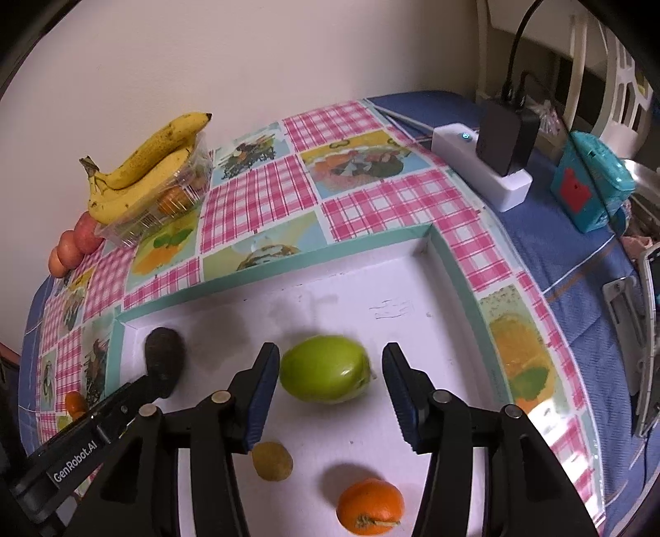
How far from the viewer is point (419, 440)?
0.206ft

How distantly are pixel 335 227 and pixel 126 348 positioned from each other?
0.752 feet

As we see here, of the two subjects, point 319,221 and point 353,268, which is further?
point 319,221

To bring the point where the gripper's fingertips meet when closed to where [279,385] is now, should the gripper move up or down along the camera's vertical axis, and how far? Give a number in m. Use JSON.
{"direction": "down", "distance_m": 0.029}

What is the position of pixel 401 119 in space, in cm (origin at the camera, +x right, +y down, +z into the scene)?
(10.0, -22.4, 28.3)

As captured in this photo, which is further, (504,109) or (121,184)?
(121,184)

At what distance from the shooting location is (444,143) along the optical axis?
0.21m

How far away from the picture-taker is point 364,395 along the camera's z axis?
0.14 m

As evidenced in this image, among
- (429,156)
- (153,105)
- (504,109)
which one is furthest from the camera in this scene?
(153,105)

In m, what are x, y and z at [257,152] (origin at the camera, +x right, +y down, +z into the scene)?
(-0.098, -0.181, 0.307)

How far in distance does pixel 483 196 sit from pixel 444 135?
79mm

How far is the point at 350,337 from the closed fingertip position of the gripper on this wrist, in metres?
0.03

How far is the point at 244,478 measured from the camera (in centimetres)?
12.5

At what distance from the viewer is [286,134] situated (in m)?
0.31

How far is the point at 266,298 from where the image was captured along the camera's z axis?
186mm

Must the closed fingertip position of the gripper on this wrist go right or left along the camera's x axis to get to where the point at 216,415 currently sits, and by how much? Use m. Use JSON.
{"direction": "left", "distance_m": 0.036}

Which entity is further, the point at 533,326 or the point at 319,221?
the point at 319,221

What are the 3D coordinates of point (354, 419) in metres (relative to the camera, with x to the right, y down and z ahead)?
(0.016, 0.080, 0.135)

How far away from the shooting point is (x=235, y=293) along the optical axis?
7.21 inches

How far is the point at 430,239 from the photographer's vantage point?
16.3cm

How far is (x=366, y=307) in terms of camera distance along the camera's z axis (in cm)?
16.8

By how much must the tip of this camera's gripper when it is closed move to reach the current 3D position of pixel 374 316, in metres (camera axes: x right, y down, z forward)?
(0.029, -0.015, 0.035)

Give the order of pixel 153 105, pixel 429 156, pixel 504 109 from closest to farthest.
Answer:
1. pixel 504 109
2. pixel 429 156
3. pixel 153 105

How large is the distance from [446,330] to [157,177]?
1.078 ft

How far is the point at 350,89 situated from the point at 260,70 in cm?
15.0

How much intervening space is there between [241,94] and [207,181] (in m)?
0.16

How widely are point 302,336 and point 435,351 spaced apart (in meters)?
0.09
